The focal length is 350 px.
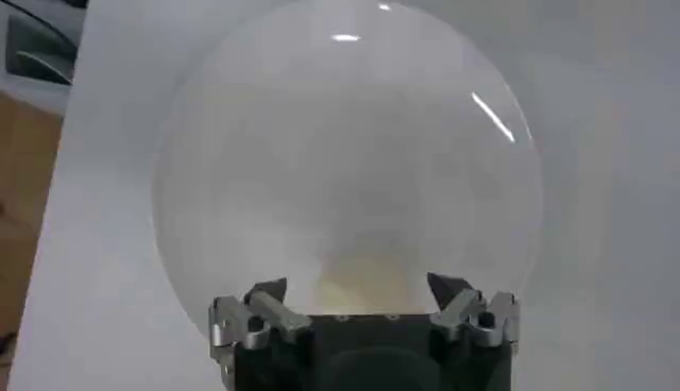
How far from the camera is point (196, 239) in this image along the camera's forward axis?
26.7 centimetres

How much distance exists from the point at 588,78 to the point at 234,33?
32.3 cm

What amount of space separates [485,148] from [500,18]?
12.4 centimetres

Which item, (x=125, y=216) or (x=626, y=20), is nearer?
(x=125, y=216)

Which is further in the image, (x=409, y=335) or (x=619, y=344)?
(x=619, y=344)

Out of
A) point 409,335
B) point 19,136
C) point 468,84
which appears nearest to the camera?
point 409,335

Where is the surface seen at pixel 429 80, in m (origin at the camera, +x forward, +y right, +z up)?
(0.293, 0.074, 0.102)

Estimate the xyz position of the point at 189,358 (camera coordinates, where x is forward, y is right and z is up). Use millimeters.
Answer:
(272, -121, -125)

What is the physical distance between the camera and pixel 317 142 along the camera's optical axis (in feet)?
0.935

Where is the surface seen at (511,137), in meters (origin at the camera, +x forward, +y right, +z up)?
(0.296, 0.145, 0.054)

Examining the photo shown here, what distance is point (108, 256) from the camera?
268 millimetres

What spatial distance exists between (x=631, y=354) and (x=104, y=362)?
46.3cm

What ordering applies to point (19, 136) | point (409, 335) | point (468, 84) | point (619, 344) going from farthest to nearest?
point (19, 136)
point (619, 344)
point (468, 84)
point (409, 335)

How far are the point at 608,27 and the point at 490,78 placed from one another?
0.148 metres

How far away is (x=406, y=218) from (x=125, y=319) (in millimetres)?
237

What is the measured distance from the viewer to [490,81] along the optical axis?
0.290 m

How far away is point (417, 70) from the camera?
29.0 cm

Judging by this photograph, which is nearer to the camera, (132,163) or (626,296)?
(132,163)

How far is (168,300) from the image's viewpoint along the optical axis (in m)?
0.272

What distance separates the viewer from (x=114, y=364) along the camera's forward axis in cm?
26.5

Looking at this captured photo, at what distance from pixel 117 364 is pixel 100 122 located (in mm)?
189

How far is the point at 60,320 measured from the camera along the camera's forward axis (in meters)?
0.262

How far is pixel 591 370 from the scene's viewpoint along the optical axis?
0.321 metres
